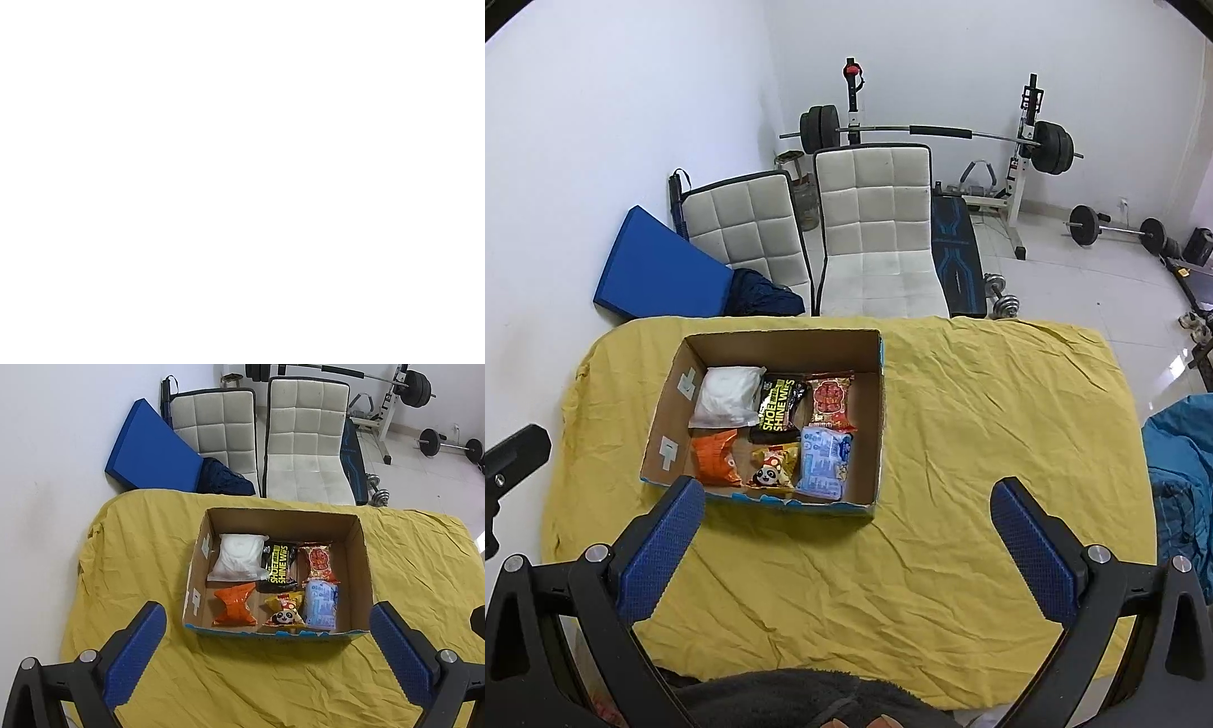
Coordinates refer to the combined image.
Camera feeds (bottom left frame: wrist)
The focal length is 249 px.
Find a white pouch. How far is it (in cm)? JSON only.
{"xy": [239, 557], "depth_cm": 50.9}
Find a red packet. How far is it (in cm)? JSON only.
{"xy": [318, 562], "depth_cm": 53.0}
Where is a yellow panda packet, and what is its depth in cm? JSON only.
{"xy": [284, 611], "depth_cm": 44.8}
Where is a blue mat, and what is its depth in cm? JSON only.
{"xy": [151, 453], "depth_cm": 76.6}
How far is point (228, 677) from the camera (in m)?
0.410
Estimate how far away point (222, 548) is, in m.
0.523
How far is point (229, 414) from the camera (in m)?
1.009
